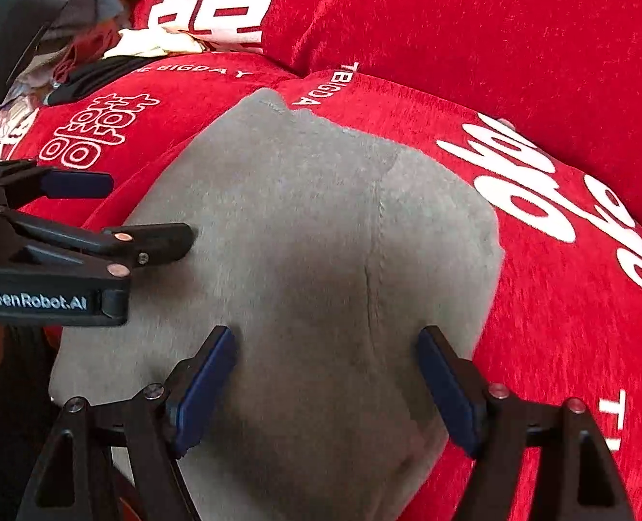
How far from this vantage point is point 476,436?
63 mm

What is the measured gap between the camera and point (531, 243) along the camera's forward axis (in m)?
0.198

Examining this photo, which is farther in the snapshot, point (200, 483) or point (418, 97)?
point (418, 97)

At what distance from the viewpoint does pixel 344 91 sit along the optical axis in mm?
359

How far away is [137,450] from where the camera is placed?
0.052m

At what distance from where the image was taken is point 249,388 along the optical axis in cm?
12.3

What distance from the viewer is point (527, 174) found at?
0.867 ft

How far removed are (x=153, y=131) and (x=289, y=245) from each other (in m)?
0.293

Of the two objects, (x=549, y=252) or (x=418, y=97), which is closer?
(x=549, y=252)

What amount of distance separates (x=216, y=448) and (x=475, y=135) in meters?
0.385

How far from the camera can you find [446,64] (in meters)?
0.303

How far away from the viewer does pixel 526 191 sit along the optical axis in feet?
0.796

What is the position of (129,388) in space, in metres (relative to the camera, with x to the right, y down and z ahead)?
(-0.096, 0.064, 0.116)

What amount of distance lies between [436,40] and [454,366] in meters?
0.386

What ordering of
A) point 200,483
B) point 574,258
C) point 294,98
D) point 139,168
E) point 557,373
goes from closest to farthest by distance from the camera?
point 200,483
point 557,373
point 574,258
point 139,168
point 294,98

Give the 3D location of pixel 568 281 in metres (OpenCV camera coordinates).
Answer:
(0.196, 0.018, 0.177)

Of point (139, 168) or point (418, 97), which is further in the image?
point (418, 97)

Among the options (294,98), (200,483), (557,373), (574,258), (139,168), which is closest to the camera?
(200,483)

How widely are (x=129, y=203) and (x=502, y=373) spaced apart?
12.56 inches

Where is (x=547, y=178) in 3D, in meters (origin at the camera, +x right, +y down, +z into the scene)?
(0.266, -0.095, 0.267)

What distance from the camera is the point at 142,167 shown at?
28.8cm

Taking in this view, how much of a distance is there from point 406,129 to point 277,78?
27.2 centimetres

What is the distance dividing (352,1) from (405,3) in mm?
78
